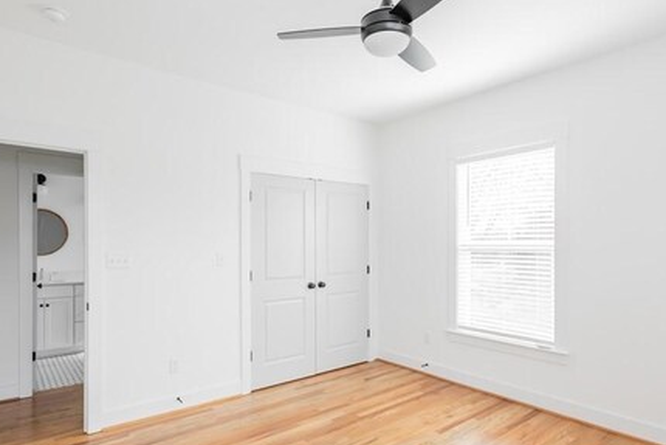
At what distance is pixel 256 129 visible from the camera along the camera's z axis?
13.2 ft

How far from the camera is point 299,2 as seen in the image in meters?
2.57

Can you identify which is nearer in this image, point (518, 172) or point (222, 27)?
point (222, 27)

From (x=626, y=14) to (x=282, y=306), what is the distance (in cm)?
338

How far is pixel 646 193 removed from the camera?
9.90ft

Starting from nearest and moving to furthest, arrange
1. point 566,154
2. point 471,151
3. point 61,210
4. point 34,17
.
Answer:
point 34,17 < point 566,154 < point 471,151 < point 61,210

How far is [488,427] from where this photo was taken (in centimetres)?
310

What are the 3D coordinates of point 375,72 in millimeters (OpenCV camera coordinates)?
(337, -1194, 3557)

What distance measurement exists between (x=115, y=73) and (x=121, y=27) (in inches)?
21.7

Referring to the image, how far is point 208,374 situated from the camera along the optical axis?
141 inches

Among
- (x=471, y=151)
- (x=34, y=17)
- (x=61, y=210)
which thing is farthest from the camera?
(x=61, y=210)

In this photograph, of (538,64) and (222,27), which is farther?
(538,64)

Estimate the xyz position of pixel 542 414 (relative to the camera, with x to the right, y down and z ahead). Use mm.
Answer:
(1656, 1526, 3343)

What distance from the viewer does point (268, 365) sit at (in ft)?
13.1

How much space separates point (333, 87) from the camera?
3892 mm

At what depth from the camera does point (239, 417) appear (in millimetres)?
3237

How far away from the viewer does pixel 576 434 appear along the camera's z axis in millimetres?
2986

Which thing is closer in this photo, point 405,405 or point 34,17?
point 34,17

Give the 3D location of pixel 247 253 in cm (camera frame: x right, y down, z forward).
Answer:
(-79, 29, 388)

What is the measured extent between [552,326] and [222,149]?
10.3 feet

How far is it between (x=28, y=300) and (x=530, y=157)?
4.54 m

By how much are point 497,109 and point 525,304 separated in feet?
5.66

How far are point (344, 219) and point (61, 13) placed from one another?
9.79 ft
